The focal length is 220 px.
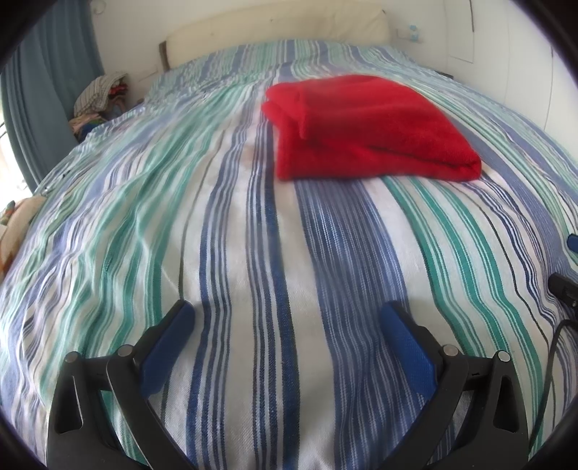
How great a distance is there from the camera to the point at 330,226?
4.87 inches

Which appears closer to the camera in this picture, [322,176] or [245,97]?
[322,176]

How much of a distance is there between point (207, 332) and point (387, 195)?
0.132 meters

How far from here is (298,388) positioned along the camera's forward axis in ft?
0.224

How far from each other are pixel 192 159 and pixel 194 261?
13.7cm

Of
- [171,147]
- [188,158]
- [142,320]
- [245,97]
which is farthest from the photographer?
[245,97]

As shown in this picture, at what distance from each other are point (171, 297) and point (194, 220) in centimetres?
5.7

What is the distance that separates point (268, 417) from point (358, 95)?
0.245 metres

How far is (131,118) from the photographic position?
0.660 metres

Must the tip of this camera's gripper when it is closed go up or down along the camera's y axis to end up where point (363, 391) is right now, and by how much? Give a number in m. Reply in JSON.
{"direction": "down", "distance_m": 0.021}

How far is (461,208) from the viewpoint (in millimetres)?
116

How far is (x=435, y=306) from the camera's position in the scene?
0.275ft

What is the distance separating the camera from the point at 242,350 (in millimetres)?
80

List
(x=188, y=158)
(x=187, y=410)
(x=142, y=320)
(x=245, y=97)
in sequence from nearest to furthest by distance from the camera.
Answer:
(x=187, y=410) < (x=142, y=320) < (x=188, y=158) < (x=245, y=97)

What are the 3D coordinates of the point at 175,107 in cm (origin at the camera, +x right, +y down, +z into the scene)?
(-31.3, -37.3, 49.7)

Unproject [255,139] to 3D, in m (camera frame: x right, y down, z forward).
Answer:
(-0.032, -0.104, 0.216)

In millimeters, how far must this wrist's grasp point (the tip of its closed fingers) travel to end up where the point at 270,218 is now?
48

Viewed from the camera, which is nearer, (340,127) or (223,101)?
(340,127)

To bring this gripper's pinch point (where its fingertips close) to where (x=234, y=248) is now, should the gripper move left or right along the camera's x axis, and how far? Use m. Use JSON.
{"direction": "left", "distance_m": 0.027}

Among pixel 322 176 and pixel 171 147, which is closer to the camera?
pixel 322 176

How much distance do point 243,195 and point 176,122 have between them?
1.025 ft

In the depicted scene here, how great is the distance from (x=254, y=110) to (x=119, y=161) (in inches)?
9.07

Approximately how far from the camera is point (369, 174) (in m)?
0.151

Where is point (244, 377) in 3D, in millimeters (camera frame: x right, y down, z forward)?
(-16, 53, 73)

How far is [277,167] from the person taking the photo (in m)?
0.160

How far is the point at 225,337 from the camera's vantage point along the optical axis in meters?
0.085

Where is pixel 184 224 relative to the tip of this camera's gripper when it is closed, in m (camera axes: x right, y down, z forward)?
(-0.067, -0.045, 0.007)
